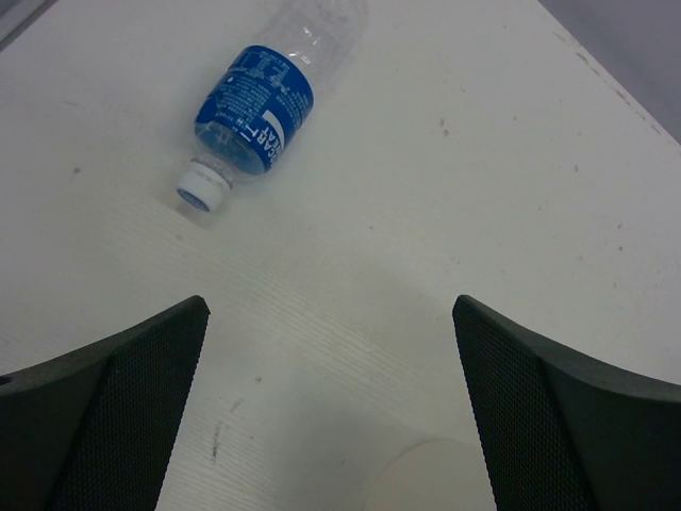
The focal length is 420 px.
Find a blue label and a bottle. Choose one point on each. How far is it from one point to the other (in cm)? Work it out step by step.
Blue label: at (261, 100), depth ~ 26.9 cm
Bottle: at (249, 119), depth ~ 26.5 cm
Gap across the image ~ 1.5 cm
Depth gap = 26.9 - 26.5 = 0.4 cm
Straight-line distance = sqrt(gap across the image**2 + depth gap**2) = sqrt(1.5**2 + 0.4**2) = 1.6 cm
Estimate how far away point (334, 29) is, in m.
0.373
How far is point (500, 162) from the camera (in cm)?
42.6
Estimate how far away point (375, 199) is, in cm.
36.2
